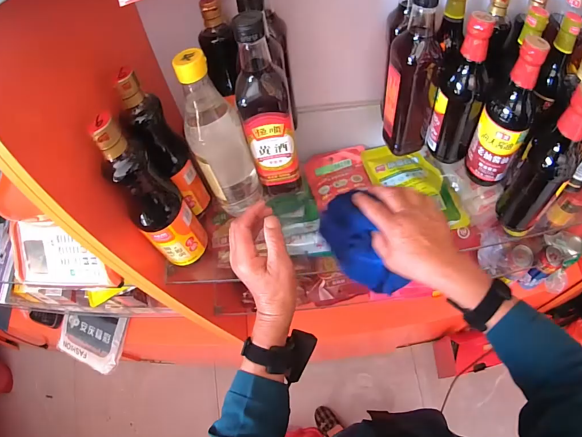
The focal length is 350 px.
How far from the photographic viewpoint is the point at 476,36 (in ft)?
1.038

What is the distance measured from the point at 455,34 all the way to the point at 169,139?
0.401 m

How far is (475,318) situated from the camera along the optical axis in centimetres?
32.9

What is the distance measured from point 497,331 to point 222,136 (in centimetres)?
37.3

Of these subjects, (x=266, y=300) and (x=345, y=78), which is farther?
(x=345, y=78)

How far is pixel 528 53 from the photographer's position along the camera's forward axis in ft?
0.899

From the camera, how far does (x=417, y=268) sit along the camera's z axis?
36.8cm

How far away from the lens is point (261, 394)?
0.377 m

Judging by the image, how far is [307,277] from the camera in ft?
2.529

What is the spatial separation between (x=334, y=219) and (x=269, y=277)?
122 millimetres

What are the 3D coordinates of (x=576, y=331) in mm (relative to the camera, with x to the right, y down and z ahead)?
(953, 442, 877)

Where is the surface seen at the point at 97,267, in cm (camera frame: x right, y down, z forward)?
(-27.5, 7.6, 43.8)

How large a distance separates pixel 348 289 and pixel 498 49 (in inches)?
22.77

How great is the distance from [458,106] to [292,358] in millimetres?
396

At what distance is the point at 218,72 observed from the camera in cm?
44.8

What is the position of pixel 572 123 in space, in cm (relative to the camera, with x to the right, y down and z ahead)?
(27.9, -8.9, 25.8)

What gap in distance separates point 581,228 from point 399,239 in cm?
72.2

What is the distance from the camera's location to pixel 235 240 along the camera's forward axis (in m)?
0.395

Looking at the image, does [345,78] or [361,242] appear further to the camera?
[345,78]

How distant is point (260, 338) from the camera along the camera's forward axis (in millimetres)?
397
